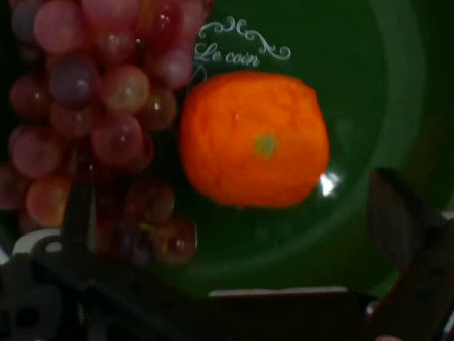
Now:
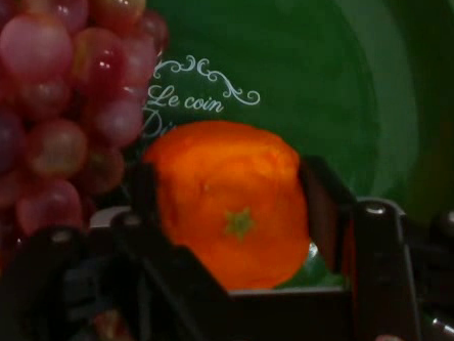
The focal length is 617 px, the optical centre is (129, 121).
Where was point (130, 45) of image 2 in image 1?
[184, 4]
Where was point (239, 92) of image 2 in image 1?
[273, 48]
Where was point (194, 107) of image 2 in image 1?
[234, 61]
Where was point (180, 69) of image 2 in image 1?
[222, 29]
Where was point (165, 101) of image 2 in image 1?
[209, 57]
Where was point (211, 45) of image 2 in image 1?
[249, 9]
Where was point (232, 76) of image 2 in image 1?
[267, 35]
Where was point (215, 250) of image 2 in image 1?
[253, 170]
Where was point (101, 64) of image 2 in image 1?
[162, 17]
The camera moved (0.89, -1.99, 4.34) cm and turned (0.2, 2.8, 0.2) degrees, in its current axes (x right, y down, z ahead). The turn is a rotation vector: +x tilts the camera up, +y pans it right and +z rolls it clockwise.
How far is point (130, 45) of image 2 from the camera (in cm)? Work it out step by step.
In image 1: (184, 4)
Lens distortion: small
With the camera's turn undone = (184, 4) rotated by (-0.2, -2.8, -0.2) degrees = (153, 6)
Disparity in y = 6 − 45 = -39 px
Pixels from centre = 6 − 121 = -115 px
Depth = (focal length × move down − pixels from centre × move ahead) / disparity = (617 × (-1.99) − (-115) × 4.34) / (-39) = (-1227.83 − (-499.1)) / (-39) = -728.73 / (-39) = 18.7 cm
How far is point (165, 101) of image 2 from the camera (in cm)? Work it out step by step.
In image 1: (209, 57)
Lens distortion: small
With the camera's turn undone = (209, 57) rotated by (-0.2, -2.8, -0.2) degrees = (178, 59)
Disparity in y = 59 − 101 = -42 px
Pixels from centre = 59 − 121 = -62 px
Depth = (focal length × move down − pixels from centre × move ahead) / disparity = (617 × (-1.99) − (-62) × 4.34) / (-42) = (-1227.83 − (-269.08)) / (-42) = -958.75 / (-42) = 22.8 cm
